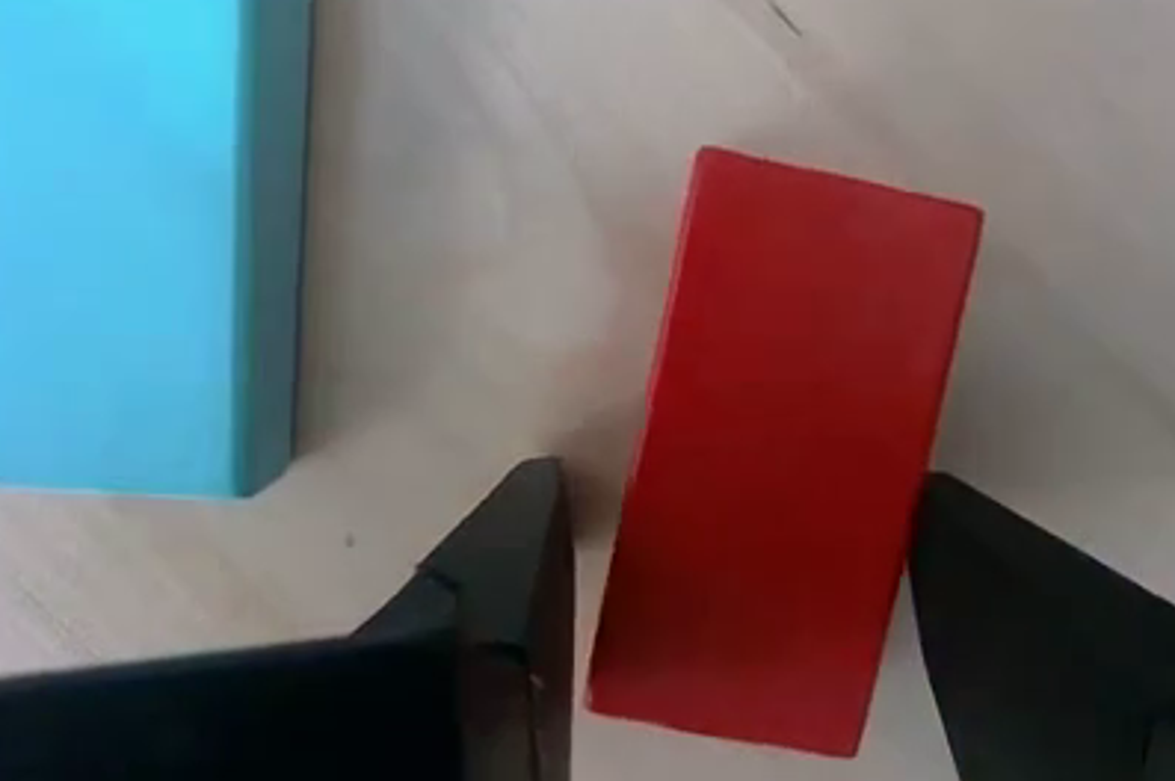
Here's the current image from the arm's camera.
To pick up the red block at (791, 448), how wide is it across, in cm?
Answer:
2.8 centimeters
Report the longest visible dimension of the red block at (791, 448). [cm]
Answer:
5.7 centimeters
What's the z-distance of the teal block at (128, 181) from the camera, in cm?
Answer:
9.1 centimeters
